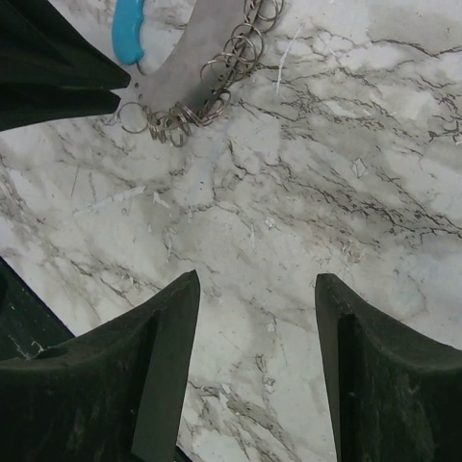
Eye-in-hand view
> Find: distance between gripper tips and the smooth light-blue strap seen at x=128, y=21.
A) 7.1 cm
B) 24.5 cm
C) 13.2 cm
B
